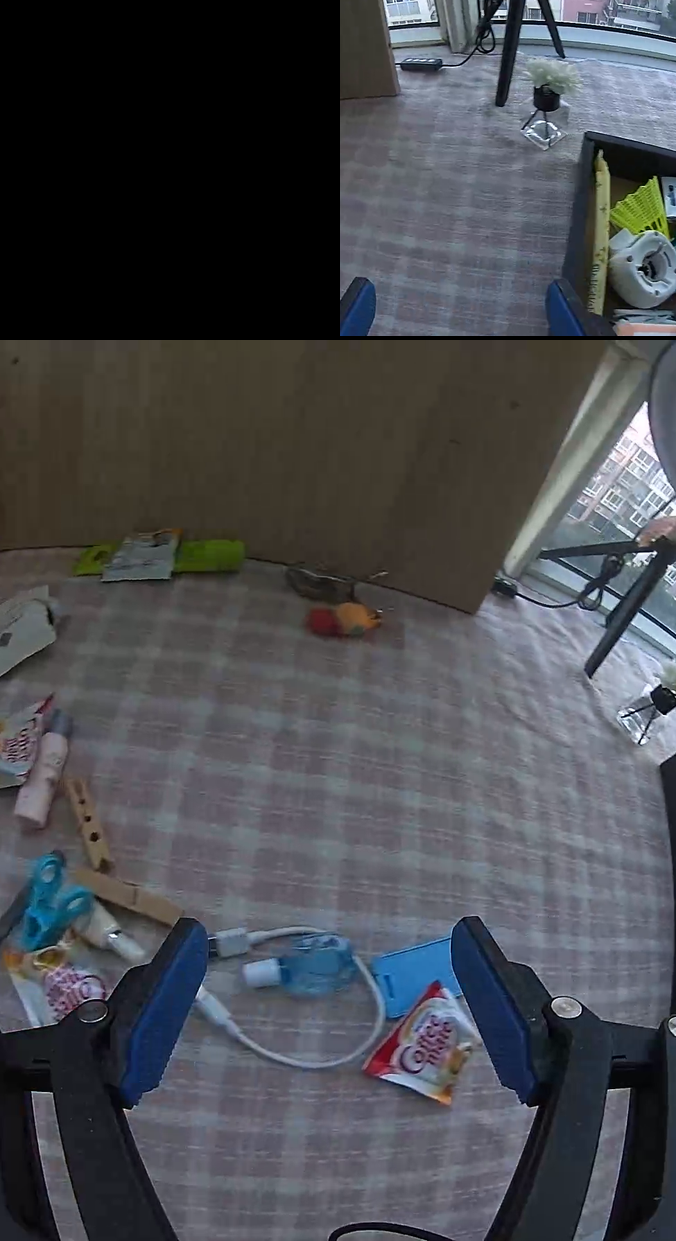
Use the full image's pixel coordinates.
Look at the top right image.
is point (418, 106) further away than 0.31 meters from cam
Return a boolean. true
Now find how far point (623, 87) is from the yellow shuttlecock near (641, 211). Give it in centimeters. roughly 23.9 centimeters
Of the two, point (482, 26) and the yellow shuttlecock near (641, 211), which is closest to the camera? the yellow shuttlecock near (641, 211)
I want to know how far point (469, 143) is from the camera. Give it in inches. roughly 14.3 inches
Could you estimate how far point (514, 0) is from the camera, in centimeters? roughly 34.3 centimeters
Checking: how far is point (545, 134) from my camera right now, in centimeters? roughly 35.7 centimeters
